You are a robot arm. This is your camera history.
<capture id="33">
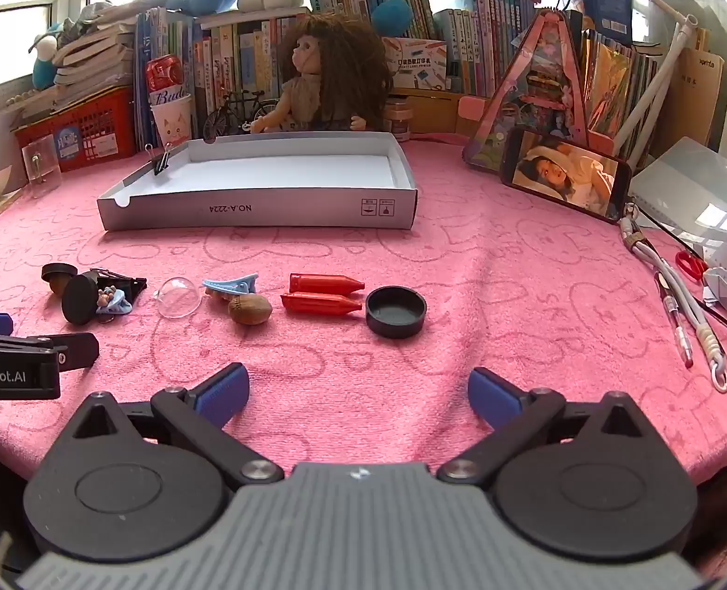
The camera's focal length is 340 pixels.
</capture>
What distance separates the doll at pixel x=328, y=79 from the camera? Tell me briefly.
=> It's roughly 435 millimetres from the lens.
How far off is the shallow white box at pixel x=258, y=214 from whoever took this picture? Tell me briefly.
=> That's 270 millimetres.
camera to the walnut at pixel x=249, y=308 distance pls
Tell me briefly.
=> Estimated at 181 millimetres.
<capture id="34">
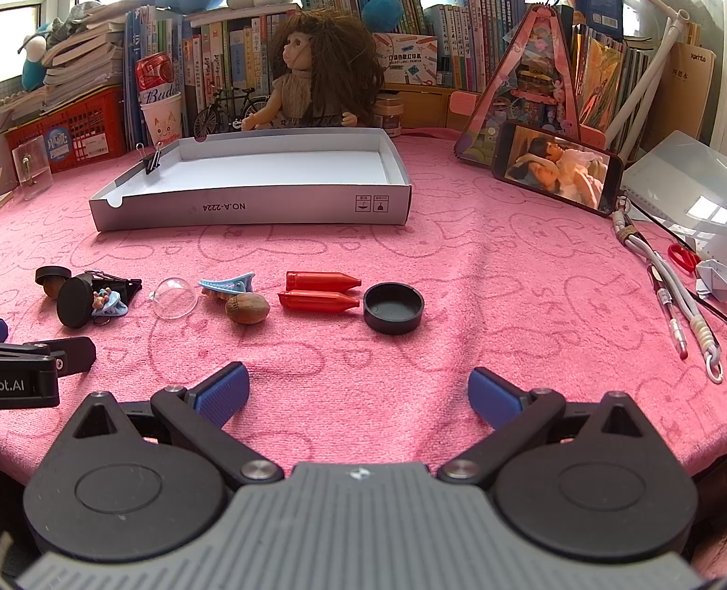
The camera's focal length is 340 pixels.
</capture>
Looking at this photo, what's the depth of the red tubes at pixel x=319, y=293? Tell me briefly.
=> The red tubes at pixel x=319, y=293 sit about 196 millimetres away.
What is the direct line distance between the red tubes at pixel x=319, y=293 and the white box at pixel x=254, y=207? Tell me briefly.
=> Looks like 116 millimetres.
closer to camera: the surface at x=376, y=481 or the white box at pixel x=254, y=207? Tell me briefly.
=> The surface at x=376, y=481 is closer.
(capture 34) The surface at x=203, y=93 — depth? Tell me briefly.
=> Maybe 528 millimetres.
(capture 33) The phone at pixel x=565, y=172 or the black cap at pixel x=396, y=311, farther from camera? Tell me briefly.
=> It's the phone.
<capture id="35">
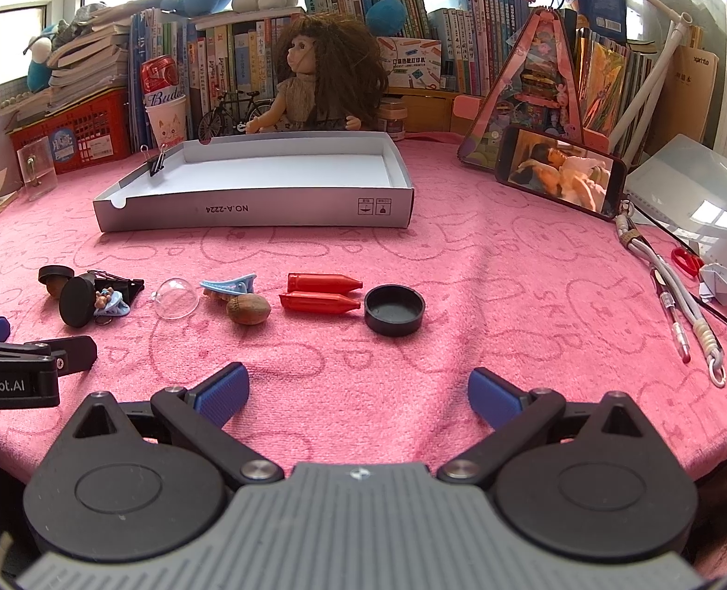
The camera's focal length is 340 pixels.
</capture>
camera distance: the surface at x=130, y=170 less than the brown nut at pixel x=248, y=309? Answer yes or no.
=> No.
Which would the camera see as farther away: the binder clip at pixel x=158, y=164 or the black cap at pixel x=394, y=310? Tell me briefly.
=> The binder clip, by depth.
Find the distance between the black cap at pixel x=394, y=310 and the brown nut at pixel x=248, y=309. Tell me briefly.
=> About 81 millimetres.
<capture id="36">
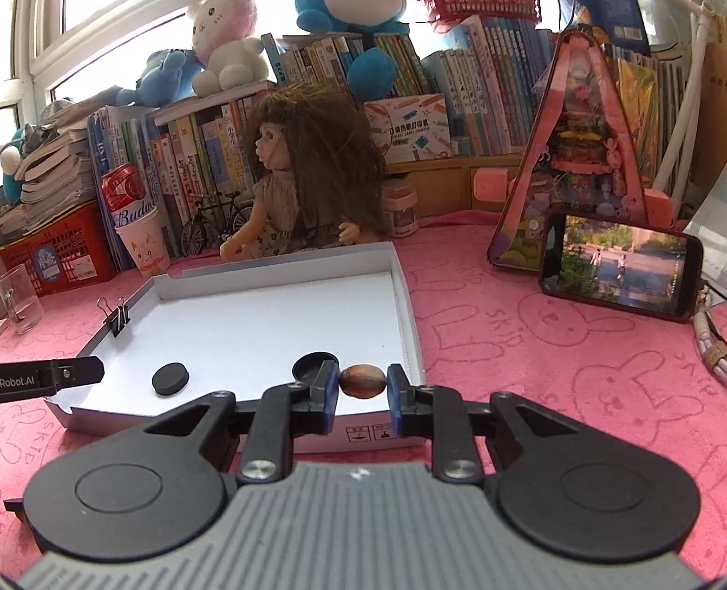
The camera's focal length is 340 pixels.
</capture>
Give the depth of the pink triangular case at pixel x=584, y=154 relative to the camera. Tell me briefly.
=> I'd estimate 261 millimetres.
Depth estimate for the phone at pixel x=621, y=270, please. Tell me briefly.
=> Roughly 250 millimetres from the viewpoint.
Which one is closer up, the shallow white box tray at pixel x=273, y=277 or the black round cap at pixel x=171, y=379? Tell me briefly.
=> The black round cap is in front.
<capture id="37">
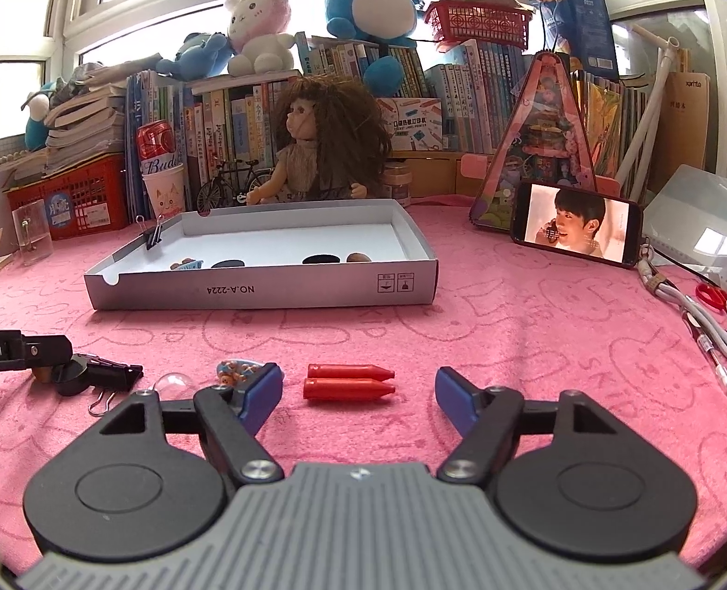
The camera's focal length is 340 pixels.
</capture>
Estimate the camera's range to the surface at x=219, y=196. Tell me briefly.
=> I'd say 572 millimetres.
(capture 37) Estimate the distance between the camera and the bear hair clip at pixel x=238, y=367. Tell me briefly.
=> Depth: 172 millimetres.
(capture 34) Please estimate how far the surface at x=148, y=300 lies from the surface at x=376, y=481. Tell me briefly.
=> I get 204 millimetres.
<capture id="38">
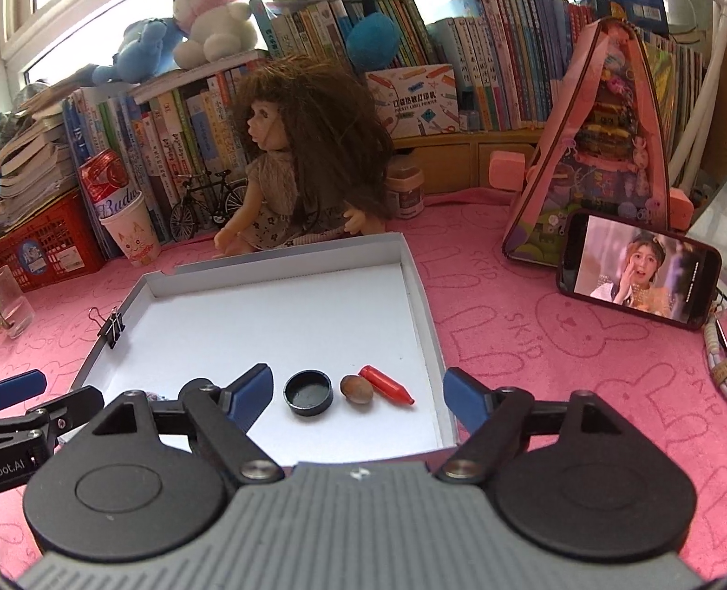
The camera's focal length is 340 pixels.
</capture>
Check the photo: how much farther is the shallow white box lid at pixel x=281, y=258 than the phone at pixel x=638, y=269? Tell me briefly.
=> 110 millimetres, approximately.
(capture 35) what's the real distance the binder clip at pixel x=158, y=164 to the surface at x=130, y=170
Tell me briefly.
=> Just about 164 millimetres.
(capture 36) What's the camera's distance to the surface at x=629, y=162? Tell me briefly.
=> Roughly 229 millimetres from the viewpoint.
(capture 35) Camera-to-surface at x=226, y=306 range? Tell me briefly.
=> Somewhere near 200 millimetres.
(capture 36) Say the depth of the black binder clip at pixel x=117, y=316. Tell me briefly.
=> Looks like 302 millimetres.
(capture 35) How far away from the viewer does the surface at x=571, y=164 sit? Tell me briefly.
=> Roughly 347 millimetres from the viewpoint.
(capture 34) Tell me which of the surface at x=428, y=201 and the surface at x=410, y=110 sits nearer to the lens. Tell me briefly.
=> The nearer one is the surface at x=428, y=201.
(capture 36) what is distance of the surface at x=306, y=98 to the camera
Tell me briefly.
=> Its depth is about 346 millimetres.
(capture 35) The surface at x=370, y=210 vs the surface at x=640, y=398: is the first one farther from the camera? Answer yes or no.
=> Yes.
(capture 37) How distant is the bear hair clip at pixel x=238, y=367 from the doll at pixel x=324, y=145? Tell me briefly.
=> About 382 millimetres.
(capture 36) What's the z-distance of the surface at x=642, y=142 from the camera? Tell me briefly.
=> Its depth is about 385 millimetres.
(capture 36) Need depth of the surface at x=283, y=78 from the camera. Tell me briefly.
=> About 445 millimetres from the camera.
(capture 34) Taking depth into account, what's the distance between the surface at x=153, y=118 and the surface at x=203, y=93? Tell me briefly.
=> 121 millimetres
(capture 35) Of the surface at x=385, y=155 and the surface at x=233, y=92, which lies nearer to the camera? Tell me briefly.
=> The surface at x=385, y=155 is in front.
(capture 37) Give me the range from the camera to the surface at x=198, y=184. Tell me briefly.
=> The camera is 582 millimetres from the surface at x=198, y=184.
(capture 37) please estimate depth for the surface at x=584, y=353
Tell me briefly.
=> Maybe 194 millimetres.
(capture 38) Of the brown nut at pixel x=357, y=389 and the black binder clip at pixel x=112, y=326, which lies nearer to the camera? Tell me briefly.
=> The brown nut.
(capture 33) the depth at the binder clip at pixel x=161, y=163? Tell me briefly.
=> The binder clip at pixel x=161, y=163 sits about 360 millimetres away.
